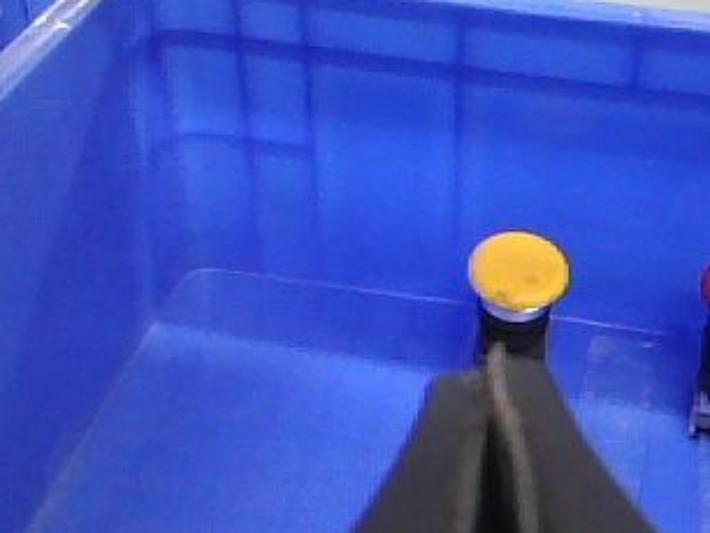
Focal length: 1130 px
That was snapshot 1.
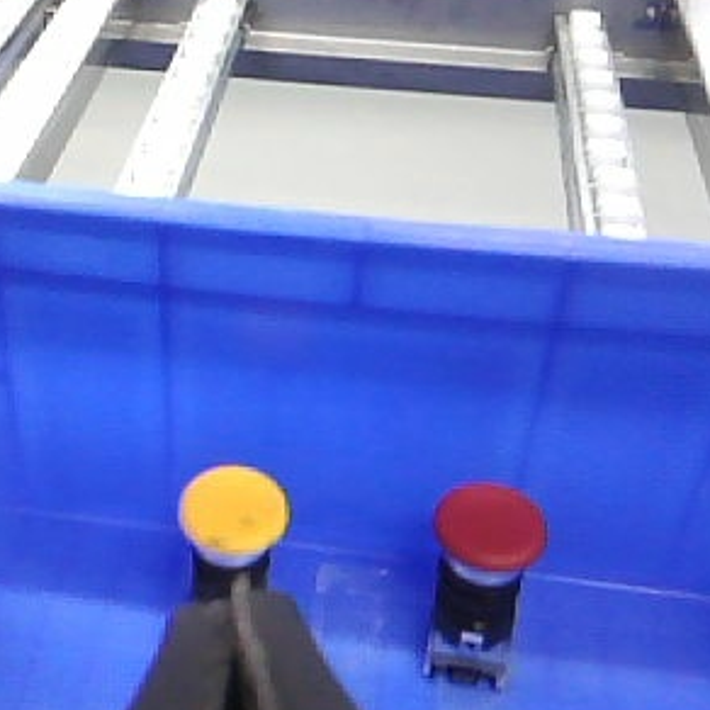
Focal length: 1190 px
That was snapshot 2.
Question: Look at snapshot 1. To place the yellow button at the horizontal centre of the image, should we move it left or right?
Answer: Left.

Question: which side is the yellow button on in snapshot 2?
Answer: Left.

